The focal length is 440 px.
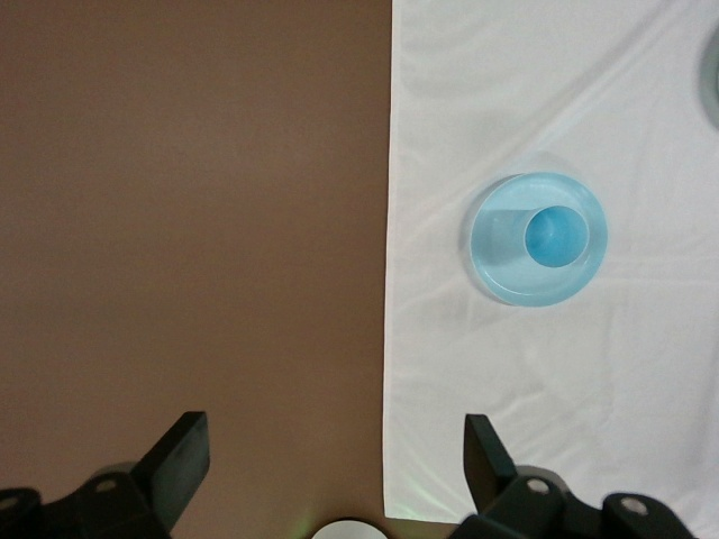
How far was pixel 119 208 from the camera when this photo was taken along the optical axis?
615mm

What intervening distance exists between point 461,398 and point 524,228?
0.905 ft

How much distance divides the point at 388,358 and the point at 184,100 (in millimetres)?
458

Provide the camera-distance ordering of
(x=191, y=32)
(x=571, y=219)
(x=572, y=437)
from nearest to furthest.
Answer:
(x=571, y=219) < (x=191, y=32) < (x=572, y=437)

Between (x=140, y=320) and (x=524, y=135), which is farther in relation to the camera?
(x=140, y=320)

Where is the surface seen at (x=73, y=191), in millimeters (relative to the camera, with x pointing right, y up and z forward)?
(-410, 118, 612)

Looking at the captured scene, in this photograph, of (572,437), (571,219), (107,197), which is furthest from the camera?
(572,437)

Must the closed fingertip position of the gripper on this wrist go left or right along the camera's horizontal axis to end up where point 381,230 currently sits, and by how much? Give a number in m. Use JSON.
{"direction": "right", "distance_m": 0.036}

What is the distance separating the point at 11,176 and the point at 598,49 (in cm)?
81.2

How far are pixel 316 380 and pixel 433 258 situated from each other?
0.25m

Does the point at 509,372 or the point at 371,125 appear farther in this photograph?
the point at 509,372

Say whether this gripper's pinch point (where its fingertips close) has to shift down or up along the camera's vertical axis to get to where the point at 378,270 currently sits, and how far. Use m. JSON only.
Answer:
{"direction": "up", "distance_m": 0.068}

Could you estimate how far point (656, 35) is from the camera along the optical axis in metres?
0.54

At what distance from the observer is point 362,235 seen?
0.61 m

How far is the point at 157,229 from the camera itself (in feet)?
2.03

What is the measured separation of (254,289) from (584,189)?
47.9 cm

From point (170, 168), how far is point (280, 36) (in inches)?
9.12

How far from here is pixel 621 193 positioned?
0.59 m

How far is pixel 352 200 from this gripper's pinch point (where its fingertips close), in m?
0.47

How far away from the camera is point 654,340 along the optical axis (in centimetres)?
62.7

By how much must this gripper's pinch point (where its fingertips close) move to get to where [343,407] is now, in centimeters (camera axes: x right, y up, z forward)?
(-2.0, -14.1, 50.3)

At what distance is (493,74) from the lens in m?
0.56

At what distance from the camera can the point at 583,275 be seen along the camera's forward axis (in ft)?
1.98

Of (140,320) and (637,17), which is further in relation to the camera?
(140,320)

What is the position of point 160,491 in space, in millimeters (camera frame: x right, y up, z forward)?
(-55, -59, 117)

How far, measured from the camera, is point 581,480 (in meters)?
0.68

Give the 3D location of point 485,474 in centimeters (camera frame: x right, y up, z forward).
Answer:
(3.5, -5.7, 12.2)
